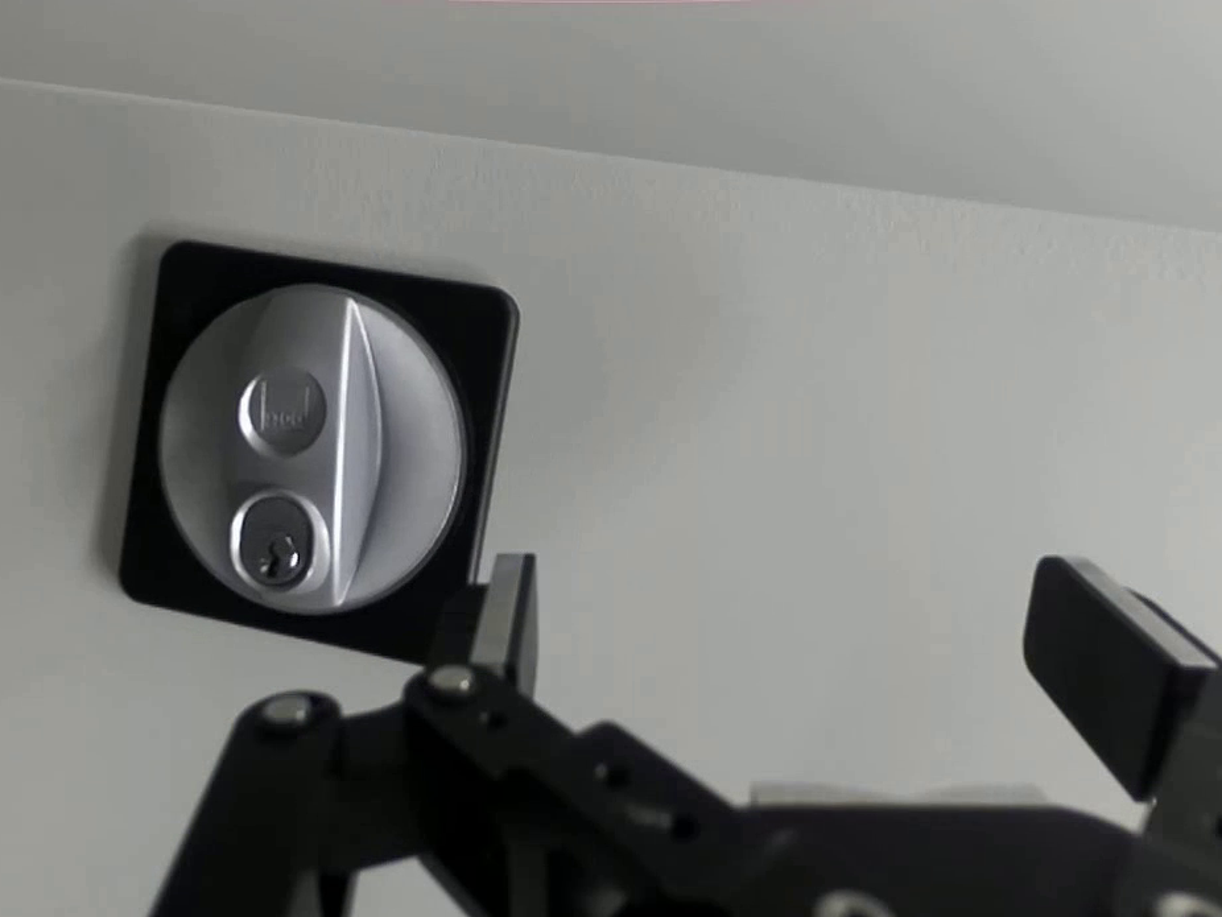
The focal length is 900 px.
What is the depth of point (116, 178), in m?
0.220
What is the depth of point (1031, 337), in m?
0.197
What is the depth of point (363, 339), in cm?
20.2
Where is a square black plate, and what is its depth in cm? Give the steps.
Location: (463, 314)
Edge pixels: (286, 633), (342, 265)
Span in the image = √((342 - 286)² + (633 - 265)²) = 372 px
Physical span ≈ 8.9 cm
Depth = focal length · physical span / span in the image = 900 · 8.9 / 372 = 21.5 cm
